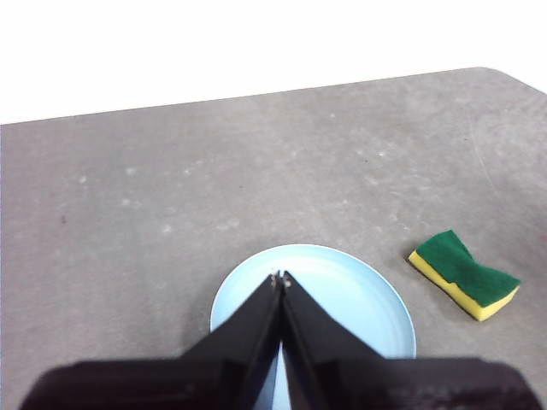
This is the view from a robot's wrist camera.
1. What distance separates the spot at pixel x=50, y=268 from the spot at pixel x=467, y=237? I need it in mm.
525 mm
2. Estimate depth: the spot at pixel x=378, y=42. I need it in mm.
885 mm
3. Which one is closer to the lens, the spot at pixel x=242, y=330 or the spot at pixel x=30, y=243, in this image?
The spot at pixel x=242, y=330
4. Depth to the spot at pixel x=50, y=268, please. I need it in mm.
439 mm
